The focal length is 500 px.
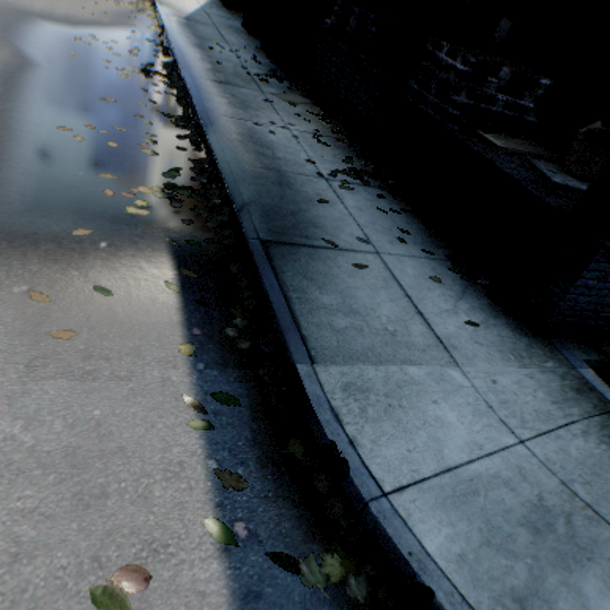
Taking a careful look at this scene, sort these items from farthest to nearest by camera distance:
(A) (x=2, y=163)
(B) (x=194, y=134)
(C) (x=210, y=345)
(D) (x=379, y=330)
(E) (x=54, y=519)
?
(B) (x=194, y=134) → (A) (x=2, y=163) → (D) (x=379, y=330) → (C) (x=210, y=345) → (E) (x=54, y=519)

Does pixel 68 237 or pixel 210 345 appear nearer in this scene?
pixel 210 345

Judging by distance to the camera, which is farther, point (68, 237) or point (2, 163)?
point (2, 163)

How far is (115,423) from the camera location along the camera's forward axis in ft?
9.84

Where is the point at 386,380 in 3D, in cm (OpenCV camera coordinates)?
(61, 58, 381)

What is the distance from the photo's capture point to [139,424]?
305 cm

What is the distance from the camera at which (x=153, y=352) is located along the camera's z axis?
11.8ft

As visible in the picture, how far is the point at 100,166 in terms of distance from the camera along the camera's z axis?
5766 millimetres

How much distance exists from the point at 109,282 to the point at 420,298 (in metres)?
2.88

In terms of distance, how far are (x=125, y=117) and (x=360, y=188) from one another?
3471 mm

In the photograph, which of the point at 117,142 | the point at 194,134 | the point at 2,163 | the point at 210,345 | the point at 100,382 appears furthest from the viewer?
the point at 194,134

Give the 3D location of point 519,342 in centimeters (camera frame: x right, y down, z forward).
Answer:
(201, 38, 487)

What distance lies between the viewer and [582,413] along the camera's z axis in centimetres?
422

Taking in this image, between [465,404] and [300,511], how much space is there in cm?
164

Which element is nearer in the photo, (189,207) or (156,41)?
(189,207)

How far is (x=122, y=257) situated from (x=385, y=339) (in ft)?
7.91

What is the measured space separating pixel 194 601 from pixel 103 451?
100 cm

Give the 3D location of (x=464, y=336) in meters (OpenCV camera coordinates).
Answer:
(1.44, 0.31, 4.67)

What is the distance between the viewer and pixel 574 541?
3.08 m

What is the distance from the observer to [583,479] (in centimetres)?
356

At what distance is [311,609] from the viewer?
245 centimetres

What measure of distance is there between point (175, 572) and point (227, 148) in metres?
5.58

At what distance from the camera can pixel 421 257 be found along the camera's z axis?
5791 millimetres
